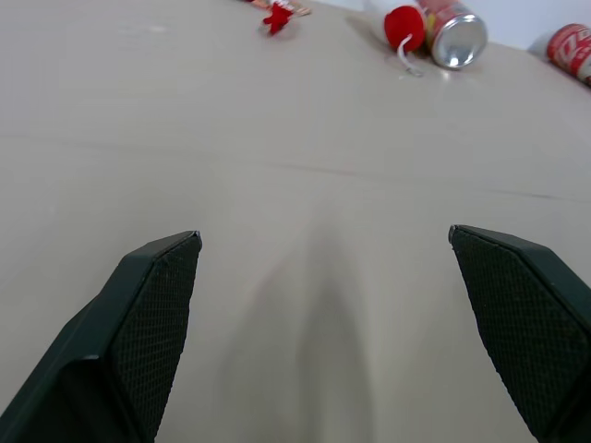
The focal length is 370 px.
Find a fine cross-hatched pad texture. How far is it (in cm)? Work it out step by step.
Position in the image: (156, 315)
Endpoints: (129, 405), (176, 246)
Span in the image = sqrt((176 - 129)^2 + (405 - 246)^2) = 166 px
Real span: about 3.4 cm
Depth = focal length * real span / span in the image = 370 * 3.4 / 166 = 7.6 cm
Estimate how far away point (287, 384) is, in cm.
11.9
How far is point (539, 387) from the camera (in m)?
0.07
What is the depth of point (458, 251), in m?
0.10
